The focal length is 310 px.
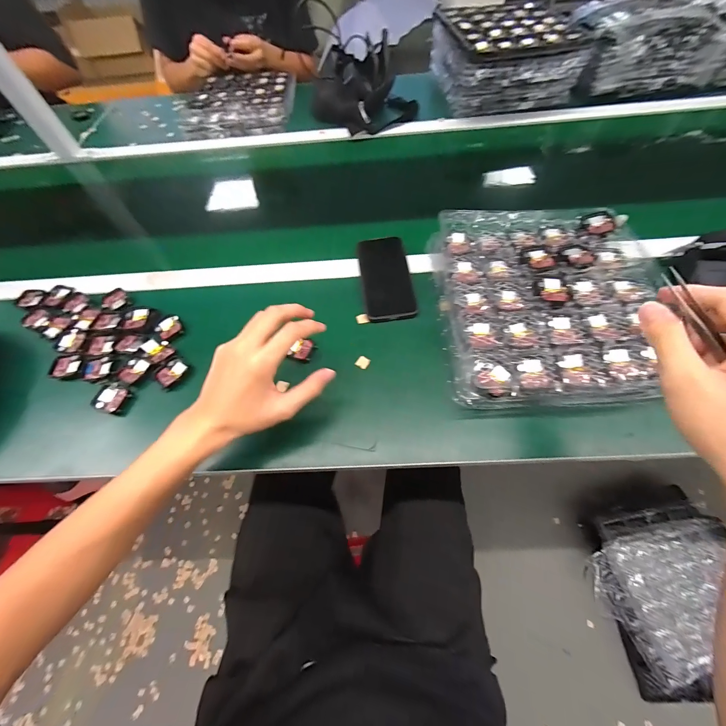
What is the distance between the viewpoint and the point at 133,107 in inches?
34.78

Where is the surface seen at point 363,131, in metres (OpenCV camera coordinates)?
(0.001, -0.529, 0.716)

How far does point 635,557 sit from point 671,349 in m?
0.908

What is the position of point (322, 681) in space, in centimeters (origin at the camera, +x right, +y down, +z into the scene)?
(-4.5, 35.4, 34.8)

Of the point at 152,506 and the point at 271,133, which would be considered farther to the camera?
the point at 271,133

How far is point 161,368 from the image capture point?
1.451 feet

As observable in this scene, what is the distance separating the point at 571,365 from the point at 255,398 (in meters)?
0.359

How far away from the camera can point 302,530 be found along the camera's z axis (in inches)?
17.68

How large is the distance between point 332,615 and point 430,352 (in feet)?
1.235

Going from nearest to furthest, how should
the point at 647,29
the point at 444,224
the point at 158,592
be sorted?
the point at 444,224 → the point at 647,29 → the point at 158,592

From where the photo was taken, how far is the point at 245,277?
50.3 centimetres

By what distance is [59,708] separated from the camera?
0.841 metres

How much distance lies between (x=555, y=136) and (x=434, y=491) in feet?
3.084

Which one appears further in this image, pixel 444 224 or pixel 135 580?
pixel 135 580

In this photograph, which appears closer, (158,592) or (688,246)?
(688,246)

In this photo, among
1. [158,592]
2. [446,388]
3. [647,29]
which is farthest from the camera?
[158,592]

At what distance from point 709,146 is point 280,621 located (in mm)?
1490

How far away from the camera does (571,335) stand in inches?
15.08

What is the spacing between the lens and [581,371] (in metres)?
0.363

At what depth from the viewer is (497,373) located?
0.368 m

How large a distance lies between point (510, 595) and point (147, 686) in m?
1.053

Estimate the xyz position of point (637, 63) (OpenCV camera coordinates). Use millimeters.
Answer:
(600, -655, 687)

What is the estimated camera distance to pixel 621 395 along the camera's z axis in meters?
0.362
